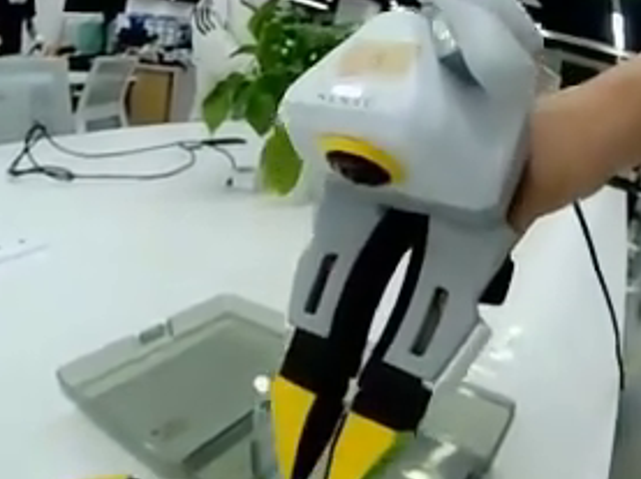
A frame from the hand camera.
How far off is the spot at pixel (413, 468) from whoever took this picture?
26.5 cm
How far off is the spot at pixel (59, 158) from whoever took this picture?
85.2 cm
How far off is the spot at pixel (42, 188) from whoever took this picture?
67.1 cm
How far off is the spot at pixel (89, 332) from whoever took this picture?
35.7 cm
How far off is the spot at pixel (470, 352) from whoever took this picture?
16.9 cm
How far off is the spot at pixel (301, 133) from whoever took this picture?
15.1 cm
